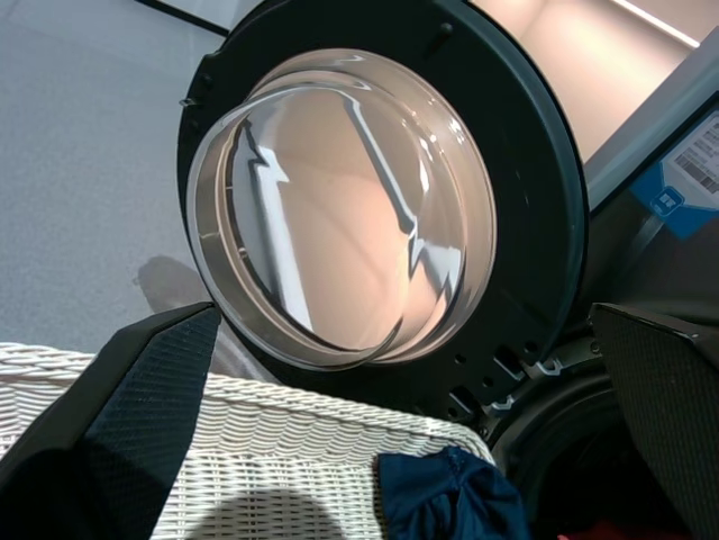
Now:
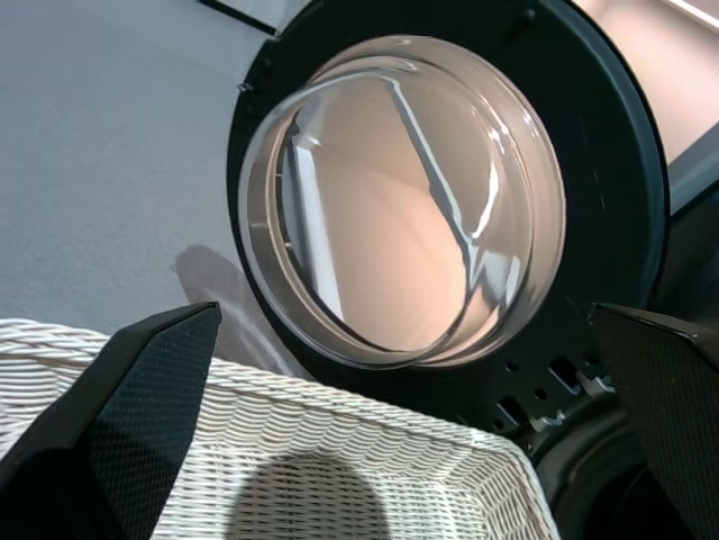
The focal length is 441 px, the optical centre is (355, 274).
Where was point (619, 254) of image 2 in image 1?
[546, 248]
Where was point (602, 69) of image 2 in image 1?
[516, 78]
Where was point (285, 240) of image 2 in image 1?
[240, 249]
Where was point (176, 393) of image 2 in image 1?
on the gripper
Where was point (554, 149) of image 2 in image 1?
[480, 152]
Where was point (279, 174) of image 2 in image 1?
[229, 187]
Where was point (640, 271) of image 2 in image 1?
[566, 262]
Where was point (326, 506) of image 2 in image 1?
[288, 499]
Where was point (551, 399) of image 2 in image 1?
[497, 386]
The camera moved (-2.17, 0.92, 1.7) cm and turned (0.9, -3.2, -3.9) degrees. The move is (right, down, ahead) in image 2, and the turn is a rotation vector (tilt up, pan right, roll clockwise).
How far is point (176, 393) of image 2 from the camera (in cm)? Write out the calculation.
Same point in image 1: it moves with the camera, so can't triangulate
Estimated depth ≈ 8.8 cm
